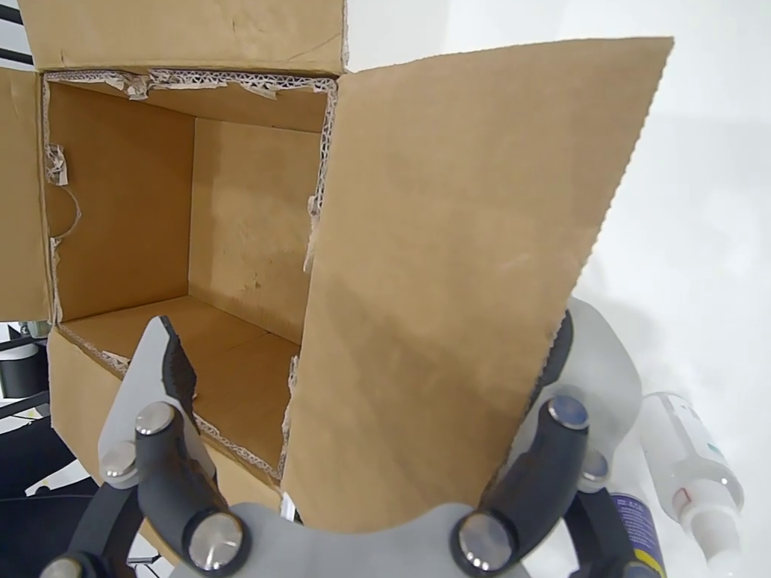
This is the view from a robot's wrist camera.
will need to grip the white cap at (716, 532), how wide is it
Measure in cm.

1.7 centimeters.

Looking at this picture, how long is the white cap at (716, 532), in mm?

27 millimeters.

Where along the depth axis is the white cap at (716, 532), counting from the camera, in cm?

15.1 centimeters.

